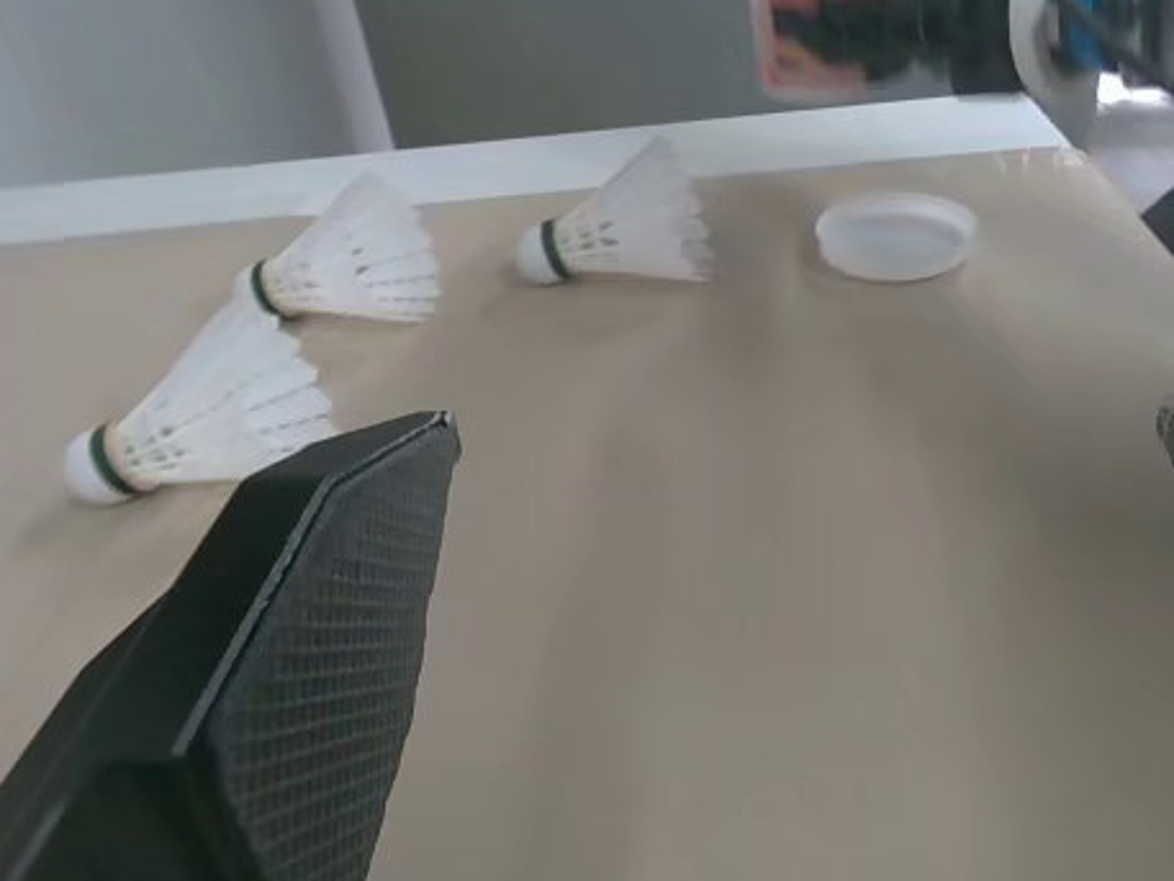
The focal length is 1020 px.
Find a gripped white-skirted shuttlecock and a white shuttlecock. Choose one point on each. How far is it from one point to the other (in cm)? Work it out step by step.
Gripped white-skirted shuttlecock: at (366, 263), depth ≈ 40.9 cm
White shuttlecock: at (240, 404), depth ≈ 34.1 cm
Gap across the image ≈ 6.0 cm
Depth gap = 40.9 - 34.1 = 6.8 cm
Total distance = √(gap across the image² + depth gap²) = √(6.0² + 6.8²) = 9.1 cm
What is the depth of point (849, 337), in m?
0.42
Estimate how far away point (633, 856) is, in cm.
22.6
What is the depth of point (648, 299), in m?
0.46
